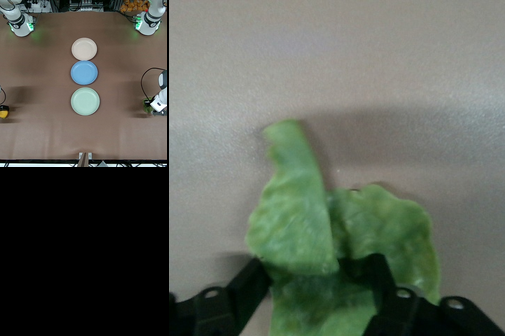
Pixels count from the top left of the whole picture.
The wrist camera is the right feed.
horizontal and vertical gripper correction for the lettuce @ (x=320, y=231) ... right by 0.3 cm, up by 3.6 cm
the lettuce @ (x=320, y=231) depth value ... 13.2 cm
